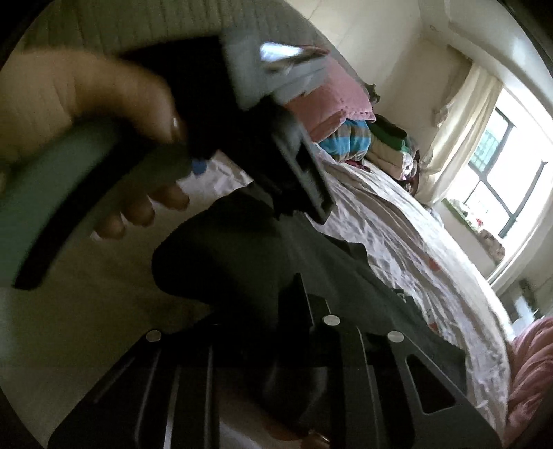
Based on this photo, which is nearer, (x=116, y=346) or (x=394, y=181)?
(x=116, y=346)

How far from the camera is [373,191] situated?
1.707 feet

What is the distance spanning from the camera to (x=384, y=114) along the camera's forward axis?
2.120 metres

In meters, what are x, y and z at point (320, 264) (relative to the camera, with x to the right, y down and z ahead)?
(0.042, 0.034, 0.188)

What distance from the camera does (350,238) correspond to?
1.020ft

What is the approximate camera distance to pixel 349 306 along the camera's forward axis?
0.161 metres

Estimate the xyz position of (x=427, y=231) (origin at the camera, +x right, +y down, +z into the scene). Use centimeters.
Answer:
(66.8, 2.1, 75.2)

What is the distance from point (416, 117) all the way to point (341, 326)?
111.64 inches

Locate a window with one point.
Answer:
[500, 180]

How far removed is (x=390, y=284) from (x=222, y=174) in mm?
287

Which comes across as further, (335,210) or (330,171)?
(330,171)

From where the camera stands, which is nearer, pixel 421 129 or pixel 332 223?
pixel 332 223

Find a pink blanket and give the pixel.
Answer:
(528, 372)

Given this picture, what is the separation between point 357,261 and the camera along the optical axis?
0.234m

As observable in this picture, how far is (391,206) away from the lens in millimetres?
508

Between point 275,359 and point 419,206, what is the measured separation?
1.462 meters

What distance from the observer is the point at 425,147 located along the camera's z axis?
1911mm

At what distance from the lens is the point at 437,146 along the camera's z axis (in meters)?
1.814

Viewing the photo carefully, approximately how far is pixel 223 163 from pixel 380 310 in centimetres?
28.2
